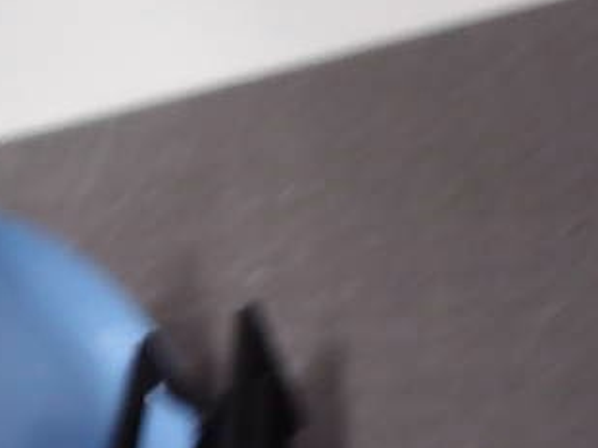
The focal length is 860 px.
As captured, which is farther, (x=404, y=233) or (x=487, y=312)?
(x=404, y=233)

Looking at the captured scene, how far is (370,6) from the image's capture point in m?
0.72

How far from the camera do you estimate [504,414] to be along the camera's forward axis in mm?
399

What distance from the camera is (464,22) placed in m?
0.72

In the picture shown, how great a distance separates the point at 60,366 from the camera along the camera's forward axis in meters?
0.41

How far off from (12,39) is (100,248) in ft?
0.83

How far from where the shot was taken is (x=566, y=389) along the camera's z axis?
402 mm

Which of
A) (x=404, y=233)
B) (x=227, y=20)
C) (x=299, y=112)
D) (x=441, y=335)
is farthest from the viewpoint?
(x=227, y=20)

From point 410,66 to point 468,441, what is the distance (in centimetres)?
36.5

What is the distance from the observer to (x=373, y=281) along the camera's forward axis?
49.5cm

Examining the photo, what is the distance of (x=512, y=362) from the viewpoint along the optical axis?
422 millimetres

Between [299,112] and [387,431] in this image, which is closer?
[387,431]

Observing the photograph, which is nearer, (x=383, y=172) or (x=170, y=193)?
(x=383, y=172)

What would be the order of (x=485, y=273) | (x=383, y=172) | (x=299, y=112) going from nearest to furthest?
(x=485, y=273), (x=383, y=172), (x=299, y=112)

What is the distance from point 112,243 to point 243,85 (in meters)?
0.21

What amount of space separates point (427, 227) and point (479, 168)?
0.06 meters

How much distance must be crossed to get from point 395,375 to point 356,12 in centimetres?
38.2

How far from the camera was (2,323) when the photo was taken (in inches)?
15.38

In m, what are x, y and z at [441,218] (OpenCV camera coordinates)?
(0.084, -0.003, 0.526)

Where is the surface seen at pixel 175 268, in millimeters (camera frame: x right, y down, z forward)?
(-79, 28, 555)

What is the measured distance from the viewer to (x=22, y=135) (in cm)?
78.4

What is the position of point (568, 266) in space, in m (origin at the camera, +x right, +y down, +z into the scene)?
(0.139, 0.023, 0.466)

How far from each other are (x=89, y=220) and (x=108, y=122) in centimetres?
15.3
